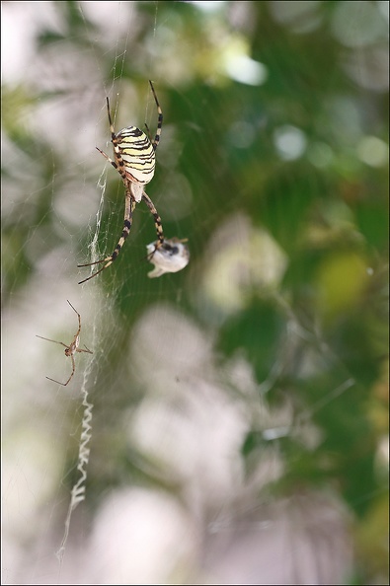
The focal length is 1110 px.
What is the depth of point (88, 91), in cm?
36.4
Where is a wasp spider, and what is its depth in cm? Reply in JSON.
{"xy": [132, 177], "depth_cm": 24.1}
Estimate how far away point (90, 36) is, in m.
0.359
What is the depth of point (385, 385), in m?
0.393
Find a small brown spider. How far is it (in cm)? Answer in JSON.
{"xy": [70, 347], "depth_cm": 27.2}
